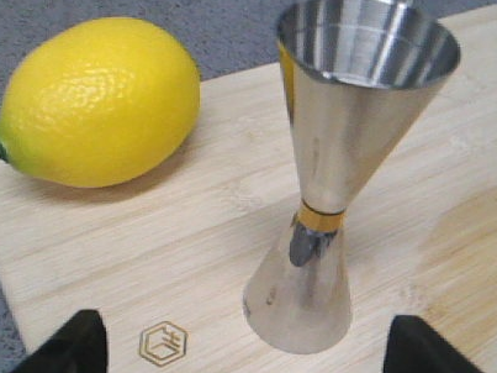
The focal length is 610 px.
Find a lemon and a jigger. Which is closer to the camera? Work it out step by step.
Lemon: pixel (100, 101), depth ~ 22.8 cm
Jigger: pixel (366, 58), depth ~ 16.8 cm
Comparison: 16.8 < 22.8
Answer: jigger
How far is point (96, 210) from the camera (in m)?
0.26
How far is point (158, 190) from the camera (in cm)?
27.1
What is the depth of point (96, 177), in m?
0.24
